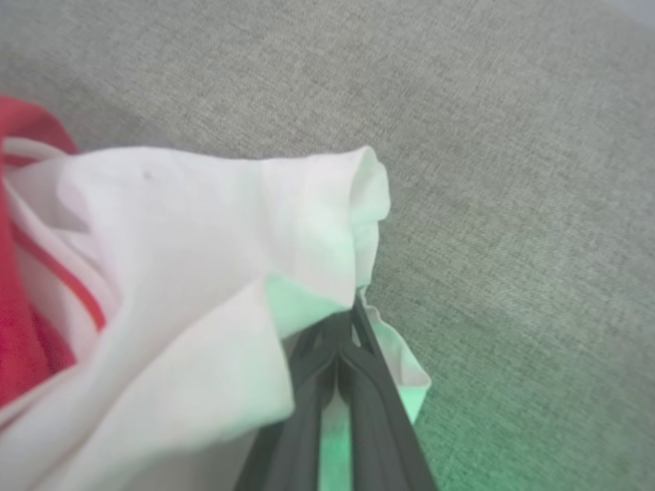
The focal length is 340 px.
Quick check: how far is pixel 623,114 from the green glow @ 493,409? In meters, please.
Just about 0.12 m.
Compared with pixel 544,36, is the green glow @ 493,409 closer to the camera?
Yes
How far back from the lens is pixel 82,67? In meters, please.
0.13 m or so.
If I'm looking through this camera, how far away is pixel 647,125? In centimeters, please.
Maybe 13 cm.
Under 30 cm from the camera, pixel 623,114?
Yes
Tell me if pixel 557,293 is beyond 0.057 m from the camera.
Yes
